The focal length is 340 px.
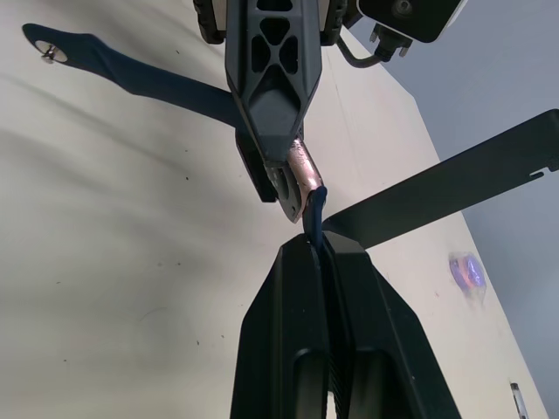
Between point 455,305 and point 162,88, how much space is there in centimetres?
47.3

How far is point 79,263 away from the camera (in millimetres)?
136

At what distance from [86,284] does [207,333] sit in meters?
0.059

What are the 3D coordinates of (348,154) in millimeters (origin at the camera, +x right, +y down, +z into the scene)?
(82, -60, 398)

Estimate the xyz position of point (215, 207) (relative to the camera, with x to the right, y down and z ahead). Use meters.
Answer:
(-0.037, 0.000, 0.203)

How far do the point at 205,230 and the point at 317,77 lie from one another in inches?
4.53

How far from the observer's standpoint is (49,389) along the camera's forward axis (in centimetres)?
11.3

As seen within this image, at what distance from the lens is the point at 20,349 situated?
0.367 ft

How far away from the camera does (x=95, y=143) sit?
0.164m

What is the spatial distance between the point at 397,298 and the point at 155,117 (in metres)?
0.177

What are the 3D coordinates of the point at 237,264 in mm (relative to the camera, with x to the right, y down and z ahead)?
(-24, 33, 195)

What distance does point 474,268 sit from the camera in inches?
19.51

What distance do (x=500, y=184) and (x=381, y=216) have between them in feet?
0.257

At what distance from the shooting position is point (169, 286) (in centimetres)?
16.0

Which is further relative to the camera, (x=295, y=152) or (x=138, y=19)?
(x=138, y=19)

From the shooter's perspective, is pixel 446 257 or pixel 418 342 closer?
pixel 418 342

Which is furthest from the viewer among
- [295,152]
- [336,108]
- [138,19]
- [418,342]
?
[336,108]

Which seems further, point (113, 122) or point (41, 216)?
point (113, 122)

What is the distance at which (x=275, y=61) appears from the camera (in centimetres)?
9.5

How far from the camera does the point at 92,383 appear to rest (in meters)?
0.122

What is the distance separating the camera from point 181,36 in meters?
0.256

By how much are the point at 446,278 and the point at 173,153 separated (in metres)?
0.425

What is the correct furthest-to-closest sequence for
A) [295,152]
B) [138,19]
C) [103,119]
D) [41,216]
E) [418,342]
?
1. [138,19]
2. [103,119]
3. [41,216]
4. [295,152]
5. [418,342]
